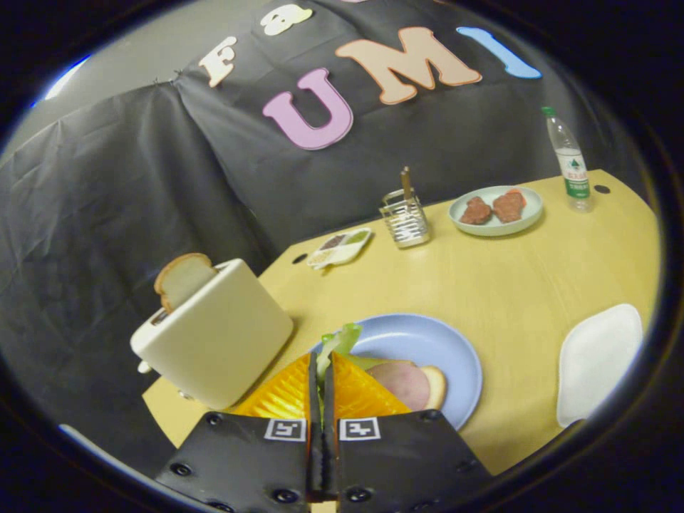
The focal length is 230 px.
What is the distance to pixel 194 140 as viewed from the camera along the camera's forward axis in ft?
2.592

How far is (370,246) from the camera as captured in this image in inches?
21.92

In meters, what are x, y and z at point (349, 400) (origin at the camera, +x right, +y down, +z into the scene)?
(0.005, 0.075, 0.088)

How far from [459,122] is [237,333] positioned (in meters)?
0.800

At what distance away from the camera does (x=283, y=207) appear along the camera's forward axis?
0.918m

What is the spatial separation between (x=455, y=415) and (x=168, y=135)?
1291mm

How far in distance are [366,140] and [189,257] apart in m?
0.657

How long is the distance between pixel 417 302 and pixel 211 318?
0.284 m

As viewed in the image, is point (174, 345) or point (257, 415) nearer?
point (257, 415)

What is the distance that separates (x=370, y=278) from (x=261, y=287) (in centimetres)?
19.8

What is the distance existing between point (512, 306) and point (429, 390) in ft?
0.513

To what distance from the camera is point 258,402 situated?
81mm

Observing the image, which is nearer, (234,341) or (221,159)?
(234,341)

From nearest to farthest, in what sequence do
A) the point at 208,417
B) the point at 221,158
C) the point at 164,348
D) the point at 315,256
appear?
the point at 208,417 < the point at 164,348 < the point at 315,256 < the point at 221,158

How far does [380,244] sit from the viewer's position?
0.543m

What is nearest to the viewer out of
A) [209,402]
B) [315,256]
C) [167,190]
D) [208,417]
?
[208,417]

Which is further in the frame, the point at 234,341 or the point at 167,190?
the point at 167,190

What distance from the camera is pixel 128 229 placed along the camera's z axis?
0.556 m

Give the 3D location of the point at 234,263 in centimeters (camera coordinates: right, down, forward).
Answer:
(-15.8, 1.1, 32.0)

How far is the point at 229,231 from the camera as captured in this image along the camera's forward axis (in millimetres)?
902

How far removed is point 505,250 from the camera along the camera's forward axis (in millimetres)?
311

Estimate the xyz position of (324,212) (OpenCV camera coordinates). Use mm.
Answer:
(-65, -191, 873)

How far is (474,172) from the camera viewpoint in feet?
1.943
